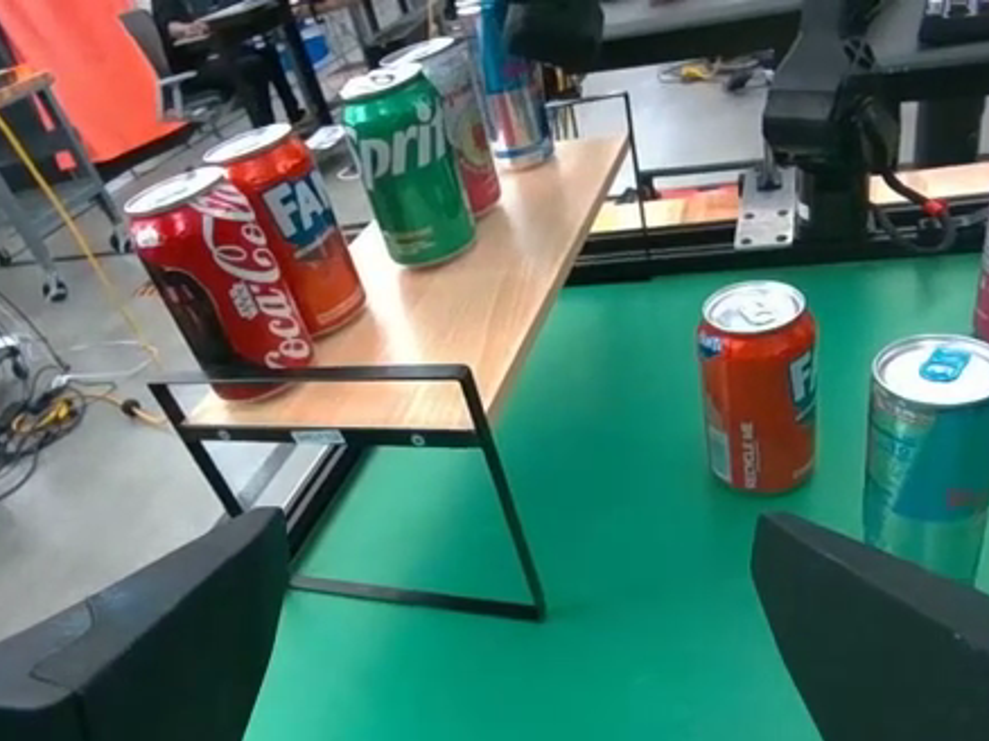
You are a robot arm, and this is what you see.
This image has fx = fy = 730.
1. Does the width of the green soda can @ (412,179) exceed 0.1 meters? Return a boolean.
False
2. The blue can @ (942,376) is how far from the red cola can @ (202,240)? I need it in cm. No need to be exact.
35 centimeters.
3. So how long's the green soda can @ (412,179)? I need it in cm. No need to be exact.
13 centimeters.
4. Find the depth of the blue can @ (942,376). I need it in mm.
311 millimeters.
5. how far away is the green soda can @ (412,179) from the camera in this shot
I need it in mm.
467 millimeters.
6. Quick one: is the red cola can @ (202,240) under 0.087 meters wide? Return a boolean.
True
